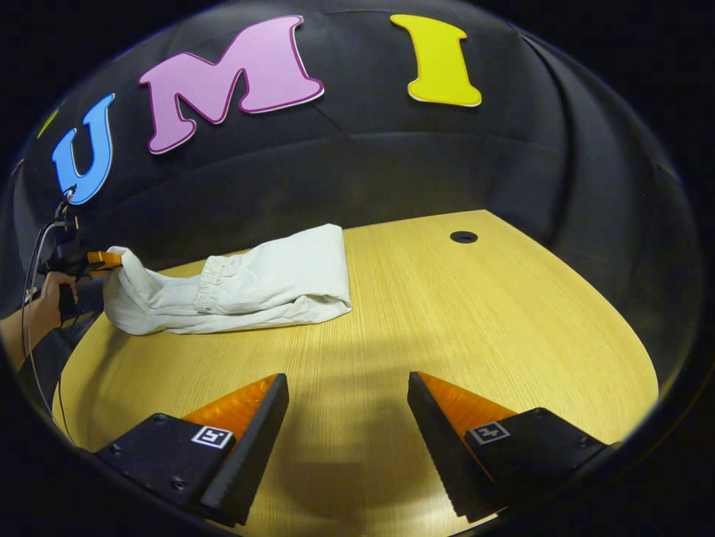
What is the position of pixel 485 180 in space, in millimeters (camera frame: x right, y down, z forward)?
(312, -240, 481)

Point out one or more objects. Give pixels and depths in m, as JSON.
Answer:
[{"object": "wooden table", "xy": [500, 327], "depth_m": 0.231}, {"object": "white trousers", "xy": [253, 286], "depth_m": 0.319}]

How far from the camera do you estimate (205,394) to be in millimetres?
204

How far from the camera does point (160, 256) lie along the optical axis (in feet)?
1.64

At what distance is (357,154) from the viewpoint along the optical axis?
16.26 inches

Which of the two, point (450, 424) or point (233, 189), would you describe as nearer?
point (450, 424)

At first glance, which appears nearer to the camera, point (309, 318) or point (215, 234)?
point (309, 318)

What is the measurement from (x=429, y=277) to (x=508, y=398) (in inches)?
8.84

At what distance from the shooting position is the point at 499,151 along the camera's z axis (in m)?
0.43

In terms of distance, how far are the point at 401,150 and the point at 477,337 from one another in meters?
0.40

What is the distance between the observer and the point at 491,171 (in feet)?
1.52

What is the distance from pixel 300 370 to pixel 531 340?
10.29 inches

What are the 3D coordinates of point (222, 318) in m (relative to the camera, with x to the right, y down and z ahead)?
(-0.205, 0.086, 0.313)

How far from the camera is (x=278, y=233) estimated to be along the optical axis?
50.8 cm

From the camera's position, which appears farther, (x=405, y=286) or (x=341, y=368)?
(x=405, y=286)

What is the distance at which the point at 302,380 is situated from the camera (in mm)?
224

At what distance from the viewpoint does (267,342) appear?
28.0cm

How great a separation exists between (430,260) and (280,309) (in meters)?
0.25
